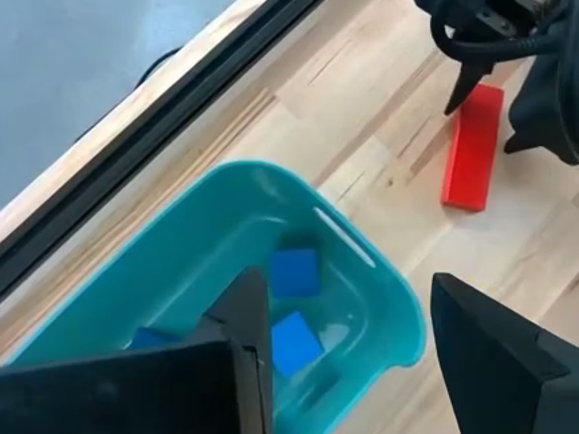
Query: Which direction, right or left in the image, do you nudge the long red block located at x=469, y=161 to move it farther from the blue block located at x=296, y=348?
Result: right
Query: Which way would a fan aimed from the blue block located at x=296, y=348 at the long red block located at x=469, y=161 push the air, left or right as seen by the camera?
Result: right
